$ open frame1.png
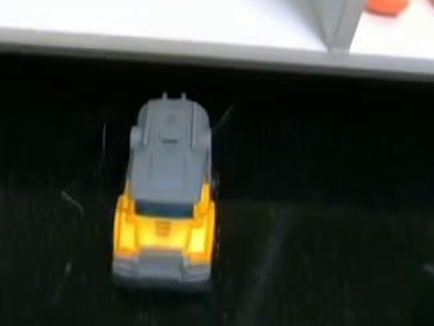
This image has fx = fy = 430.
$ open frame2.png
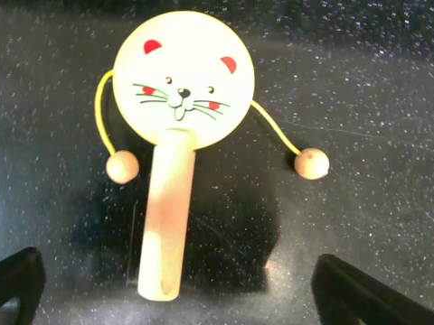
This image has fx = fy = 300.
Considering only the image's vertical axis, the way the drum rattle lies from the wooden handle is up.
